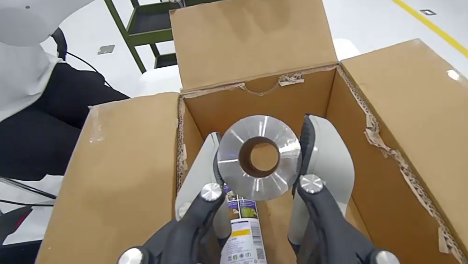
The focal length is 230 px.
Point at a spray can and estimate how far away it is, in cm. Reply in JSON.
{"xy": [244, 254], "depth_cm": 26.1}
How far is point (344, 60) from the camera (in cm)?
31.4
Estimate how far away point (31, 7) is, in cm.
33.6
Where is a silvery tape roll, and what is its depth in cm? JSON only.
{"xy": [254, 184], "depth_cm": 10.6}
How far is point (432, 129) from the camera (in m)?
0.226
